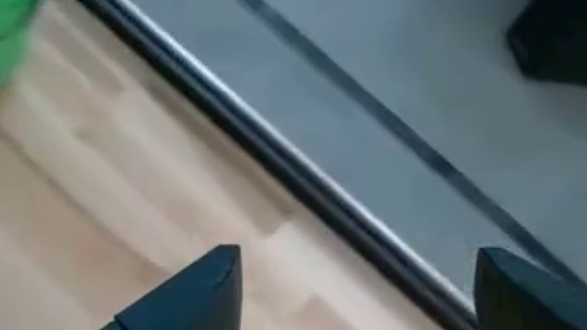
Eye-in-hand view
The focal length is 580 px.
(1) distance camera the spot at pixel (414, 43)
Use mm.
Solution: 2133mm
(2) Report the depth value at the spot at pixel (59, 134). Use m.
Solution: 0.447m
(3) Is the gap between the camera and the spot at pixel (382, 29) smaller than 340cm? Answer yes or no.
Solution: yes
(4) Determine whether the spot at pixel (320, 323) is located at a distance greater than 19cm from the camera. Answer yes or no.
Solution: yes
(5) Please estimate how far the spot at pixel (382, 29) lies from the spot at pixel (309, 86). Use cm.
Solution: 48.3cm
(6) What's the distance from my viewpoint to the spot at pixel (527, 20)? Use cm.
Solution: 224.1cm
